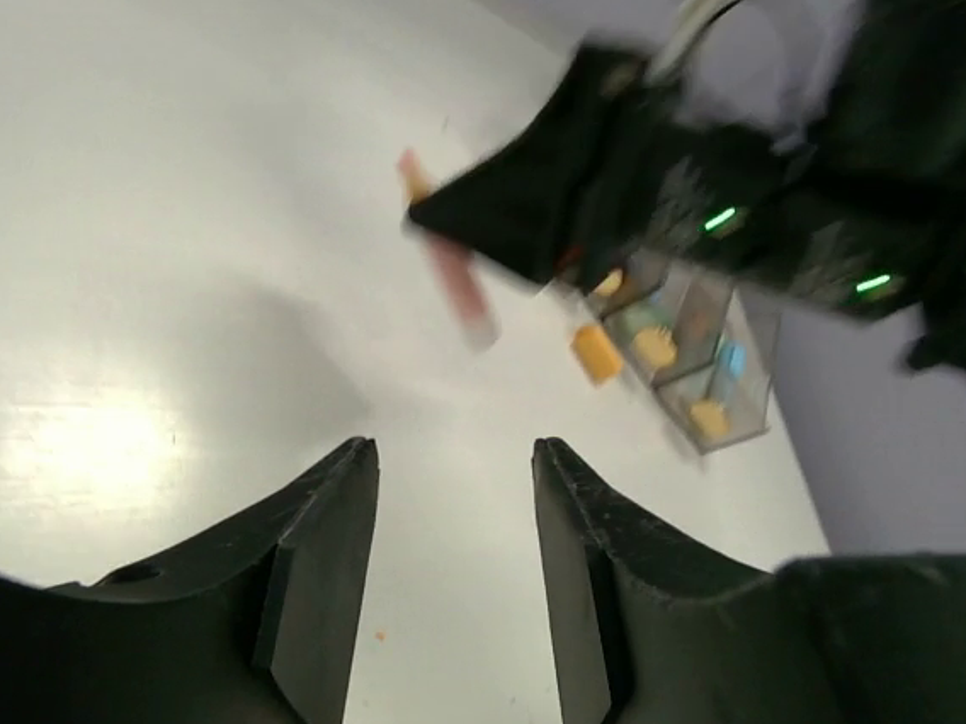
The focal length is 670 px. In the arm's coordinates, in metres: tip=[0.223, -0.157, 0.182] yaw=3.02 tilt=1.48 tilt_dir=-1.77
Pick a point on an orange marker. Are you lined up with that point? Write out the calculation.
Orange marker: at (453, 264)
Where the gripper would land if it went straight down: (174, 596)
Gap right in the picture ≈ 0.068 m
Gap up in the picture ≈ 0.153 m
Picture right, in the arm's axes = (cos(yaw), sin(yaw)) = (cos(3.02), sin(3.02)) = (-0.993, 0.121)
Picture up, in the arm's axes = (-sin(yaw), cos(yaw)) = (-0.121, -0.993)
Move = gap right × picture right + gap up × picture up = 0.068 × (-0.993, 0.121) + 0.153 × (-0.121, -0.993) = (-0.086, -0.144) m
New position = tip + move = (0.223, -0.157) + (-0.086, -0.144) = (0.137, -0.301) m
Length of the move = √((-0.086)² + (-0.144)²) = 0.168 m
Lined up (within 0.02 m)? 0.168 ≥ 0.02, so no
